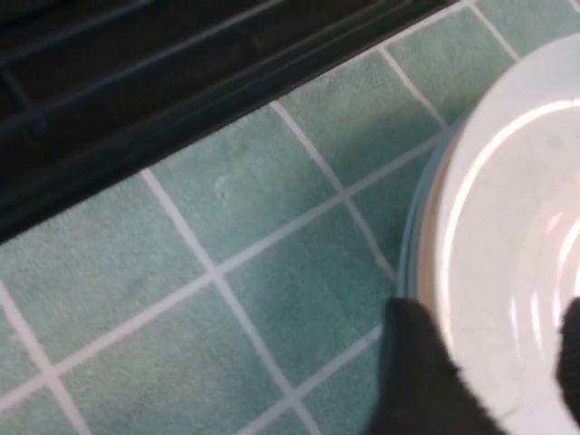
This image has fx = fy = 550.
Need depth of the surface at (364, 246) from the camera.

Somewhere near 18.1 cm.

For this image, is the camera closer to the surface at (381, 246) or not, when compared with the surface at (576, 29)? (yes/no)

yes

Distance of the surface at (358, 279) from the lens?

About 17.6 cm from the camera.

The surface at (111, 160) from the surface at (576, 29), distance?

About 19.5 cm apart.

